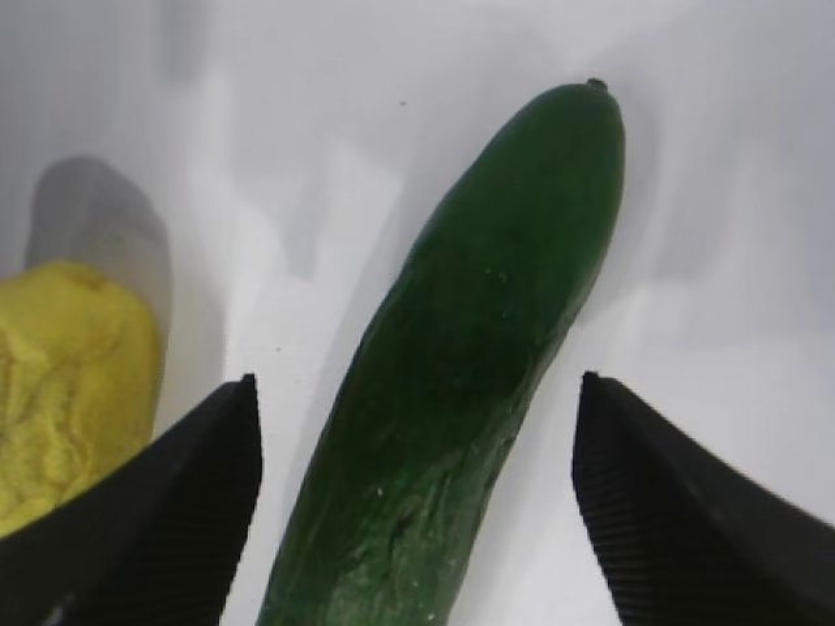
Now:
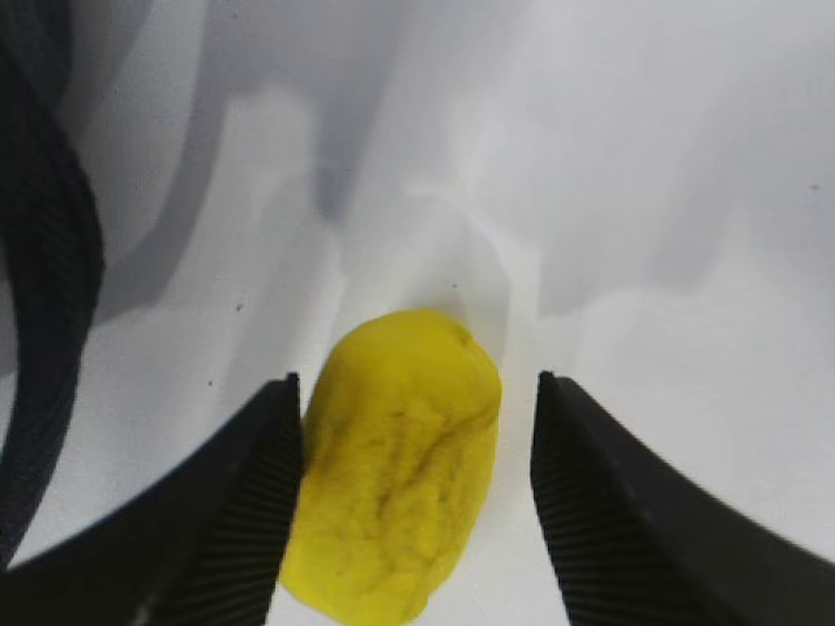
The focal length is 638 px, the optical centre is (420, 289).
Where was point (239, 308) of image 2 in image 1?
out of view
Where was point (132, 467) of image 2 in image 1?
out of view
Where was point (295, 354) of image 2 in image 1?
hidden
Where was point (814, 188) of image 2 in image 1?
[419, 99]
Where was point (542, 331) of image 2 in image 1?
[218, 269]
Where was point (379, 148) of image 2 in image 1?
[48, 113]
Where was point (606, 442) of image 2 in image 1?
on the gripper
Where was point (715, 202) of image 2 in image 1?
[341, 124]
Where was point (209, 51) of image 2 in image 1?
out of view
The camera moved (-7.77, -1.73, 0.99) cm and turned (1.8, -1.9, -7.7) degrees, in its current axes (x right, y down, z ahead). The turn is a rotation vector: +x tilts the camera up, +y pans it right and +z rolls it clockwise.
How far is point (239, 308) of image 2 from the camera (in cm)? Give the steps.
Same point in image 1: out of view, so can't triangulate
Depth ≈ 18.3 cm
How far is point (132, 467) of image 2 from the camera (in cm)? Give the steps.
Same point in image 1: out of view, so can't triangulate
Depth ≈ 19.4 cm
